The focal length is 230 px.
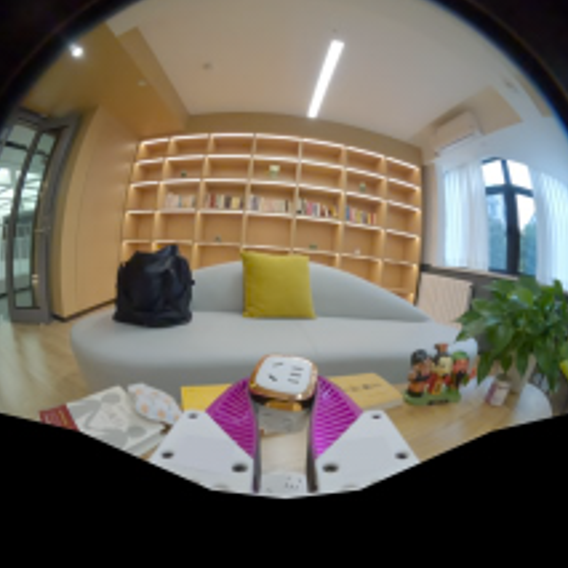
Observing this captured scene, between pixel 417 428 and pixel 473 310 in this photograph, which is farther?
pixel 473 310

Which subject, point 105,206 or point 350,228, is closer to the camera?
point 105,206

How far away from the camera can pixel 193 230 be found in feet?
8.718

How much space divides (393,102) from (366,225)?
5.339ft

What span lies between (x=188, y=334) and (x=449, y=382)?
899 mm

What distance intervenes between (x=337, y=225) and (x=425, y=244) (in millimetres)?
1354

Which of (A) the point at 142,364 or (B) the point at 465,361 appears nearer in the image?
(B) the point at 465,361

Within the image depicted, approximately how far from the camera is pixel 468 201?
210.8cm

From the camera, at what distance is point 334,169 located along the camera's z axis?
2.536 meters

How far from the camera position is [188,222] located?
264.1 cm

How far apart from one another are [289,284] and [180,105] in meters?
2.505

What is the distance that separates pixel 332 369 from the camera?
32.57 inches

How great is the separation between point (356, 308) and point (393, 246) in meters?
2.008

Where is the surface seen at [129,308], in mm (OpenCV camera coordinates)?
(-642, 97, 810)

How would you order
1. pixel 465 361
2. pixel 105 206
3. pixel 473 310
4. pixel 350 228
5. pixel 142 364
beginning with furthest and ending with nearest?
pixel 350 228, pixel 105 206, pixel 142 364, pixel 473 310, pixel 465 361

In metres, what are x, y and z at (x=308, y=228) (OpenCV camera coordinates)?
(0.291, -0.683, 2.782)

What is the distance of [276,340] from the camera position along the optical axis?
3.007 feet

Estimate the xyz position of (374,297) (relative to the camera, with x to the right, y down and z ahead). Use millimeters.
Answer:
(591, 86, 1444)

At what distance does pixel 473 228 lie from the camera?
2.082 m

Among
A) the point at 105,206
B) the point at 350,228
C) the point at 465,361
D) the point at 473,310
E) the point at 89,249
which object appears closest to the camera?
the point at 465,361

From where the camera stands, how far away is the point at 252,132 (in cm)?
232.5

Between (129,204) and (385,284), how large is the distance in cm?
356.3

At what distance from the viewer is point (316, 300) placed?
4.559 ft
